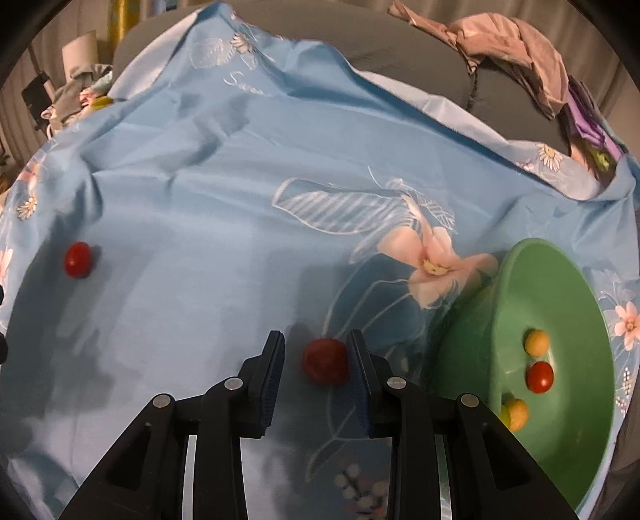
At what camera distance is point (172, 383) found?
0.115 m

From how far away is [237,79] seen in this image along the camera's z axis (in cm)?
29.9

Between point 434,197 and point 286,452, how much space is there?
0.805 ft

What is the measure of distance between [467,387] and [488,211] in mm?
242

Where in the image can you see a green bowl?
[560,288]

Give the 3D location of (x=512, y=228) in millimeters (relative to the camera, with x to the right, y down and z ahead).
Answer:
(205, -48, 198)

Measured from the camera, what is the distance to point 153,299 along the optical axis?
136mm

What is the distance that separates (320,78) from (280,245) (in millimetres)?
306

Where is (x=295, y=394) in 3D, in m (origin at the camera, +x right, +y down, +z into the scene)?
(-0.013, 0.067, 0.125)

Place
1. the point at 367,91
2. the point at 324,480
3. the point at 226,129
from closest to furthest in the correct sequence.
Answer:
the point at 324,480
the point at 226,129
the point at 367,91

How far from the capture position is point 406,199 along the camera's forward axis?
164 mm

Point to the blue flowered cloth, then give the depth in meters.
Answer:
[208, 224], 0.164 meters

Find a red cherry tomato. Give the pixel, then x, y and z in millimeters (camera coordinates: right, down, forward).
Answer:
(324,361), at (3, 42, 115)

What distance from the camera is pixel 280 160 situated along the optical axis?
0.683ft

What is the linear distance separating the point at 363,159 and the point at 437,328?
194 mm

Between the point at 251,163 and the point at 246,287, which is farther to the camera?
the point at 251,163

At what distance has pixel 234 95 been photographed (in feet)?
0.920

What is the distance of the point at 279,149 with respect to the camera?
21.9 cm

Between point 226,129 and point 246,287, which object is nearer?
point 246,287

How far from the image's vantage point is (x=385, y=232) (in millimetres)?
158
